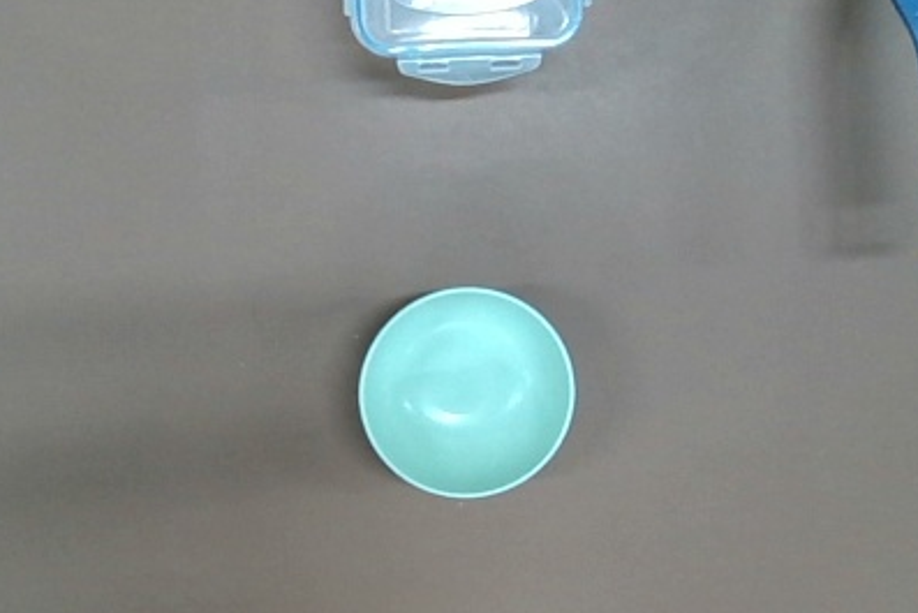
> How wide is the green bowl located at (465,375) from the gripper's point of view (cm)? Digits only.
13.8
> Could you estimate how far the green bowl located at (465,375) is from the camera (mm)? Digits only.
606
